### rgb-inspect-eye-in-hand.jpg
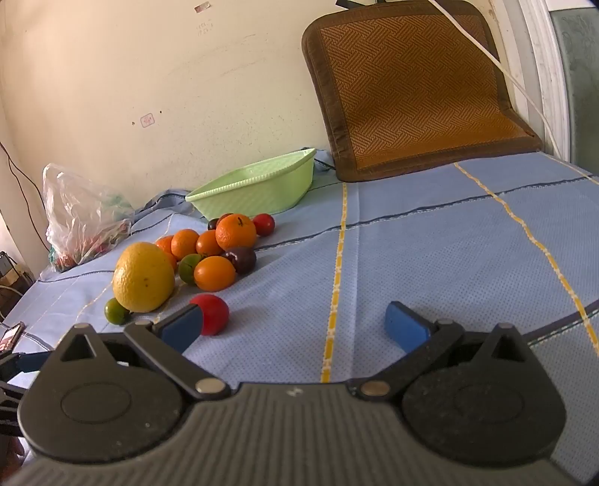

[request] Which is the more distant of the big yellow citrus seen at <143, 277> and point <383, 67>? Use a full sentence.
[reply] From the camera's viewpoint, the farther of the big yellow citrus seen at <143, 277> and point <383, 67> is point <383, 67>.
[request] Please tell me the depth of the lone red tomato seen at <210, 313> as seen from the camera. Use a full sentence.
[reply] The lone red tomato seen at <210, 313> has a depth from the camera of 17.7 cm.
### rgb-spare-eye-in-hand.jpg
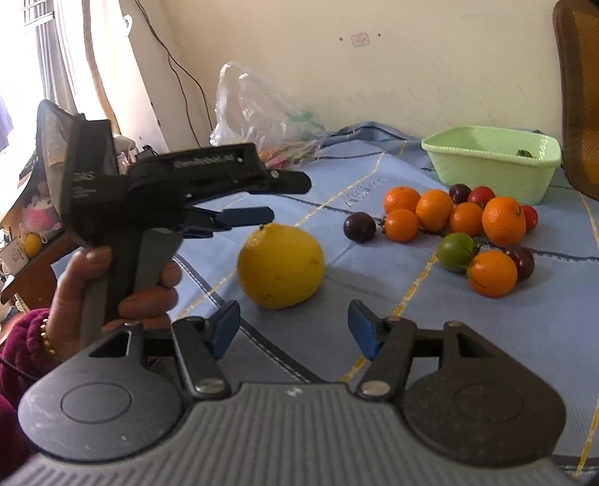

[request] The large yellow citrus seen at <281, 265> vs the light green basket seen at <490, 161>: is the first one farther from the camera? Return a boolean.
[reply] false
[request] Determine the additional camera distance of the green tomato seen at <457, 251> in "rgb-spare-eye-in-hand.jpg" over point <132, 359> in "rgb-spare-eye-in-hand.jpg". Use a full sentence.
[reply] The camera's distance to the green tomato seen at <457, 251> in "rgb-spare-eye-in-hand.jpg" is greater than its distance to point <132, 359> in "rgb-spare-eye-in-hand.jpg" by 11.2 cm.
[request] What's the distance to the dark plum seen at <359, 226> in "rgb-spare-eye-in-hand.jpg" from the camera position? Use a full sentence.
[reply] The camera sees the dark plum seen at <359, 226> in "rgb-spare-eye-in-hand.jpg" at a depth of 24.5 cm.
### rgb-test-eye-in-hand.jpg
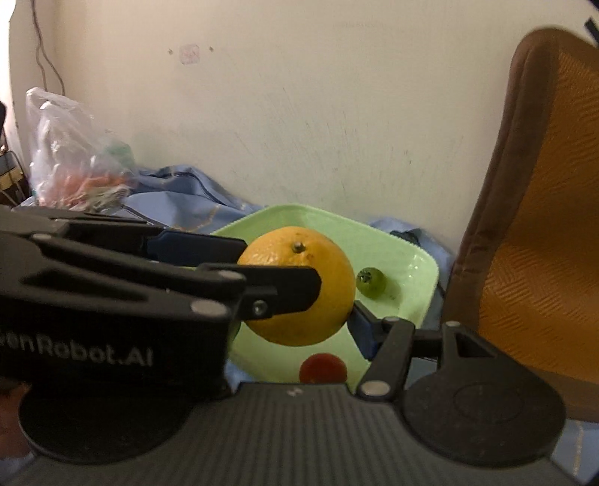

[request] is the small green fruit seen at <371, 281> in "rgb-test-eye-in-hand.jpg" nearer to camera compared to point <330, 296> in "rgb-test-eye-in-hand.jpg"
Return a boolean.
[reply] false
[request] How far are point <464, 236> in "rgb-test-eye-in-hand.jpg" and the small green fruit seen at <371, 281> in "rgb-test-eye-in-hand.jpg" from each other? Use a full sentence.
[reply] A straight line from point <464, 236> in "rgb-test-eye-in-hand.jpg" to the small green fruit seen at <371, 281> in "rgb-test-eye-in-hand.jpg" would be 10.9 cm long.
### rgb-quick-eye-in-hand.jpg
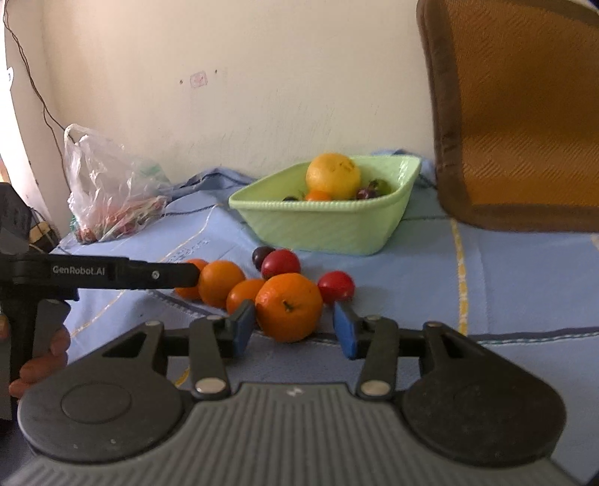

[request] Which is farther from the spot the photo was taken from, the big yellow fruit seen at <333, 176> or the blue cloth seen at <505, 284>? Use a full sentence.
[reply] Of the big yellow fruit seen at <333, 176> and the blue cloth seen at <505, 284>, the one farther from the camera is the big yellow fruit.
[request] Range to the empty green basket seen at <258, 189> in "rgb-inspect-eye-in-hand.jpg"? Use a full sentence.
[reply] The empty green basket seen at <258, 189> in "rgb-inspect-eye-in-hand.jpg" appears at a camera distance of 33.5 cm.
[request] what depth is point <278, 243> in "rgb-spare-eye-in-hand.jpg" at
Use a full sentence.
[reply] The camera's distance to point <278, 243> in "rgb-spare-eye-in-hand.jpg" comes out to 19.5 cm.
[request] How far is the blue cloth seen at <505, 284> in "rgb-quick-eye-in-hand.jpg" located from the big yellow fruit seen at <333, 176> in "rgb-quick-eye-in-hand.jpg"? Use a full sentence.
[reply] The big yellow fruit seen at <333, 176> in "rgb-quick-eye-in-hand.jpg" lies at a distance from the blue cloth seen at <505, 284> in "rgb-quick-eye-in-hand.jpg" of about 21.4 cm.
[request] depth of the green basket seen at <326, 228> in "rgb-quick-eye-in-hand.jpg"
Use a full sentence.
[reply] The green basket seen at <326, 228> in "rgb-quick-eye-in-hand.jpg" appears at a camera distance of 22.5 cm.
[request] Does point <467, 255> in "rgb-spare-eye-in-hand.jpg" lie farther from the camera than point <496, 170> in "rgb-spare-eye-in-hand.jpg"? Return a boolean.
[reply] false
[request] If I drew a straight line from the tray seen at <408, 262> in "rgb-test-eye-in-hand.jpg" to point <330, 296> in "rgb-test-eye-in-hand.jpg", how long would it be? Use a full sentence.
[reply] The distance of the tray seen at <408, 262> in "rgb-test-eye-in-hand.jpg" from point <330, 296> in "rgb-test-eye-in-hand.jpg" is about 14.4 cm.
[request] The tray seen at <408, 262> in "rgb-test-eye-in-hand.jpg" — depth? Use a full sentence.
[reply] Looking through the camera, the tray seen at <408, 262> in "rgb-test-eye-in-hand.jpg" is about 23.1 cm away.
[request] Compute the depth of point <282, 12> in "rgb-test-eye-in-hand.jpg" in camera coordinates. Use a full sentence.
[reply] In camera coordinates, point <282, 12> in "rgb-test-eye-in-hand.jpg" has a depth of 21.1 cm.
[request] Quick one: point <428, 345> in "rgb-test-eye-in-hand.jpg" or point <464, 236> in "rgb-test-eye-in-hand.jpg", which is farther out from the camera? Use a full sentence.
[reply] Depth comparison of point <464, 236> in "rgb-test-eye-in-hand.jpg" and point <428, 345> in "rgb-test-eye-in-hand.jpg": the farther is point <464, 236> in "rgb-test-eye-in-hand.jpg".
